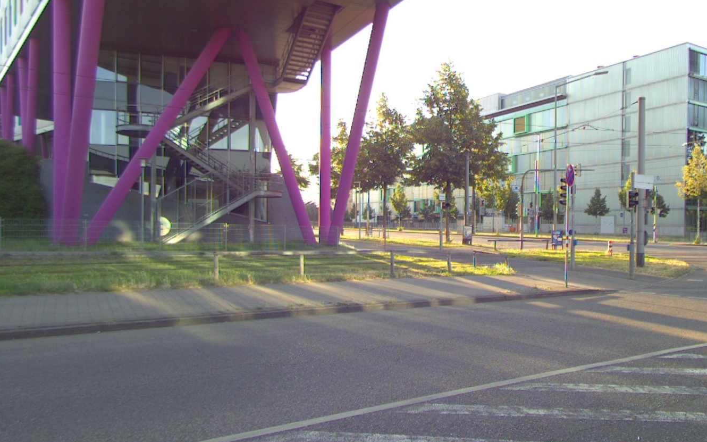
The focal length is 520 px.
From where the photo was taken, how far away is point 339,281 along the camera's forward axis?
12927 millimetres

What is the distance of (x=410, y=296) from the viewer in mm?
10966

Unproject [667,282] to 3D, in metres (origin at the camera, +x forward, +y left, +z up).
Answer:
(14.33, -9.21, -1.74)

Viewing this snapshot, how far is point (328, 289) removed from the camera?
1182 centimetres

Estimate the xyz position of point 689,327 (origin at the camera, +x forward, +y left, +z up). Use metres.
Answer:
(7.52, -5.20, -1.58)

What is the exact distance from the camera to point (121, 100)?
3528 centimetres

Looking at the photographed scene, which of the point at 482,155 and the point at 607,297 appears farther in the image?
the point at 482,155

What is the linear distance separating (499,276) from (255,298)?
23.8 ft

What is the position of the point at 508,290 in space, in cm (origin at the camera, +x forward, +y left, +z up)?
(1200, -368, -158)

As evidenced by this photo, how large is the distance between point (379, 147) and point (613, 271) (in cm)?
3195

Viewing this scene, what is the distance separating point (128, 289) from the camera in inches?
445

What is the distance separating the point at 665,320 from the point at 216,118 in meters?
34.6

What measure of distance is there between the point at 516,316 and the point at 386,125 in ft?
138

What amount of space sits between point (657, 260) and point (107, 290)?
62.1 feet

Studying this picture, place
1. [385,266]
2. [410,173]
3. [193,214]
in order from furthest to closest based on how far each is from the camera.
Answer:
[410,173] → [193,214] → [385,266]

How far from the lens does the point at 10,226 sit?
2998cm

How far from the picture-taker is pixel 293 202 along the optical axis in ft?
107

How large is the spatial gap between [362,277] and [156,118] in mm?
20128

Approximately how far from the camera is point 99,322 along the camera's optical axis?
8472 millimetres

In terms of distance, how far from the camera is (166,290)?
37.0 ft

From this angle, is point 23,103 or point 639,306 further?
point 23,103

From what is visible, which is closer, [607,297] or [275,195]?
[607,297]

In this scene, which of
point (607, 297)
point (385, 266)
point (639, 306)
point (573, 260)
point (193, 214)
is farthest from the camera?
point (193, 214)
